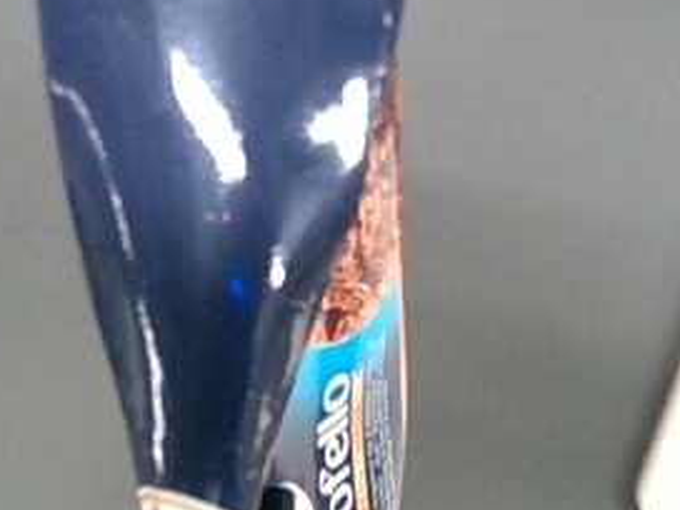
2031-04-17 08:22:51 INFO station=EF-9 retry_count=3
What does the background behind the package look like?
It is a plain, smooth grey surface.

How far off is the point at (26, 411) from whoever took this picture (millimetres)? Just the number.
508

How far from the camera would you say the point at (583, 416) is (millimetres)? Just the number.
536

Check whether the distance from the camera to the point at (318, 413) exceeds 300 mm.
no

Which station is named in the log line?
Station EF-9

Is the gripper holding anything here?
I can't tell for sure, because no gripper fingers are clearly visible around the shiny package.

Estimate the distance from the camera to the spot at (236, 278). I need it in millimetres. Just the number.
112

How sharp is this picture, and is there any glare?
The picture is rather soft and blurry, with bright white glare on the shiny dark blue wrapping.

